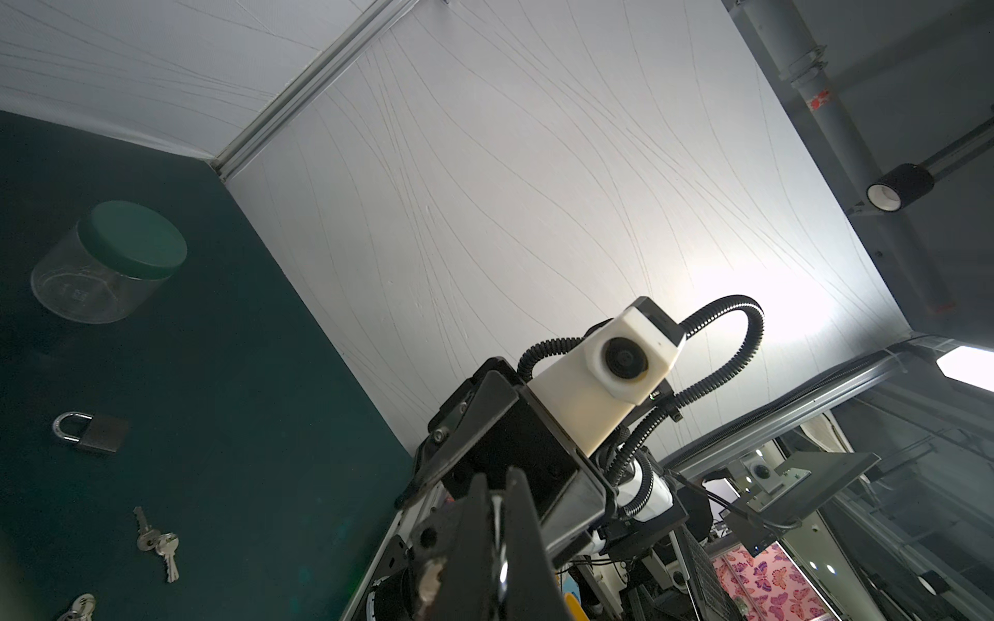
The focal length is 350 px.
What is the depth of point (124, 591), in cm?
30.0
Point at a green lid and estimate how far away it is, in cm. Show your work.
Location: (129, 238)
Endpoints: (117, 270), (148, 208)
Apparent span = sqrt((148 - 117)^2 + (270 - 208)^2) = 69 px
Actual span: about 7.6 cm
Distance = focal length * actual span / apparent span = 350 * 7.6 / 69 = 38.6 cm
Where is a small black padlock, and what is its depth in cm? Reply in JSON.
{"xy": [105, 432], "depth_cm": 33.6}
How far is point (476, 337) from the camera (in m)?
0.737
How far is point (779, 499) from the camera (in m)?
0.603
